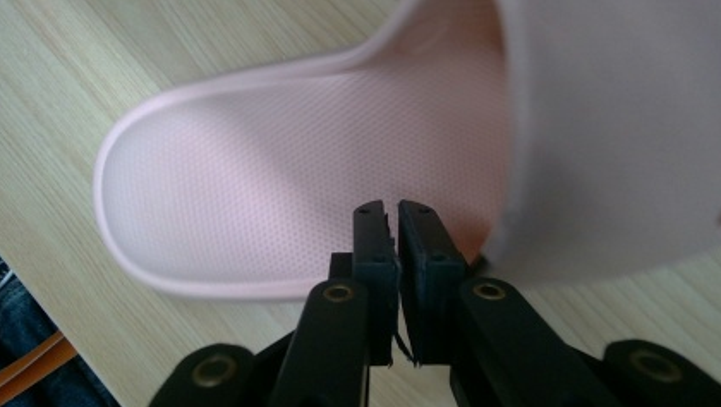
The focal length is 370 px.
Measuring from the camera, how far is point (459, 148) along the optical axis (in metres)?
0.14

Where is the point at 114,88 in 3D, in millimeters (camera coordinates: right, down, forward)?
(-112, -52, 168)

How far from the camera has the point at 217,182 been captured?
0.519 ft

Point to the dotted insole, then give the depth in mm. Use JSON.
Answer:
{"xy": [280, 189], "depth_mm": 154}

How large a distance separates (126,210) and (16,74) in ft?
0.28

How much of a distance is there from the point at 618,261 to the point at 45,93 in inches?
10.02

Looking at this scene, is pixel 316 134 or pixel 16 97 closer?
pixel 316 134

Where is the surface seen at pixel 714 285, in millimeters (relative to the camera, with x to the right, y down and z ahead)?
(139, 32, 146)

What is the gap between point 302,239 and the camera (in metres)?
0.15

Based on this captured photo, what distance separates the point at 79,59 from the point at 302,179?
12.0 centimetres

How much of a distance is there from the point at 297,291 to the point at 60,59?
0.15m

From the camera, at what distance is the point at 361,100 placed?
0.15 meters

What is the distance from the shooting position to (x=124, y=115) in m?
0.17

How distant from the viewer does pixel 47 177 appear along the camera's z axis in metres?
0.17

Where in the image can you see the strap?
(617, 127)

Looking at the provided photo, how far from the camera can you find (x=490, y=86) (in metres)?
0.14

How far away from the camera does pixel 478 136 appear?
0.468 feet

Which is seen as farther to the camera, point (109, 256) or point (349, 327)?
point (109, 256)

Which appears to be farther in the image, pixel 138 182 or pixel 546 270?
pixel 138 182
